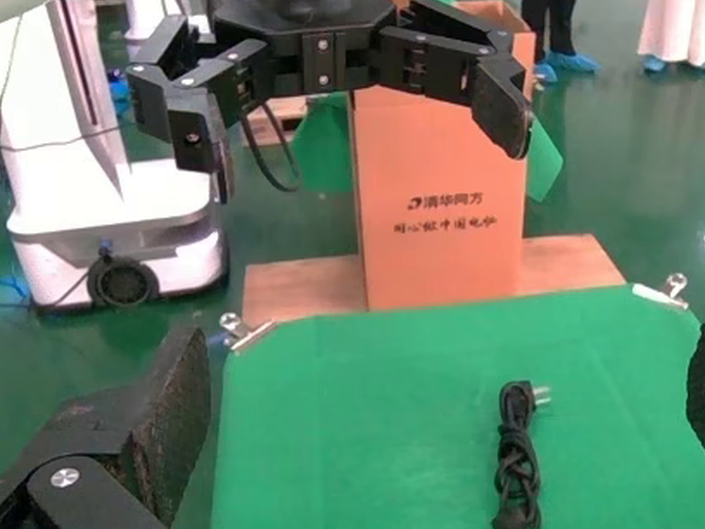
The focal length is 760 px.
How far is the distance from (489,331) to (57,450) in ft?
2.829

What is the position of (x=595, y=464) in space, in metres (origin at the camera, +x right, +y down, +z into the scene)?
(0.244, 0.200, 0.729)

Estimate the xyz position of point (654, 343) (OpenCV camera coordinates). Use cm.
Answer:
(36.7, 9.5, 88.8)

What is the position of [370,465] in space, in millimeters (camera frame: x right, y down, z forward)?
(19, 205, 755)

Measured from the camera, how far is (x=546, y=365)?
2.856 feet

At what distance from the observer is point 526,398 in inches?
30.54

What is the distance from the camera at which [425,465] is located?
74.8cm

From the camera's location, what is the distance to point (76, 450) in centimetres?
10.8

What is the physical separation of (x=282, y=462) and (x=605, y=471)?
32.6 cm

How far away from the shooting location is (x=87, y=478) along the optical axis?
0.325 ft

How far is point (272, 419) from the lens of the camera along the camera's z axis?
832 millimetres

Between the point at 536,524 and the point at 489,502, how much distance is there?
5.3 centimetres

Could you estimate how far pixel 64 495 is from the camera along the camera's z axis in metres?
0.096

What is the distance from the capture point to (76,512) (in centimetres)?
9.3

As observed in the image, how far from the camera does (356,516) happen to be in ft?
2.298
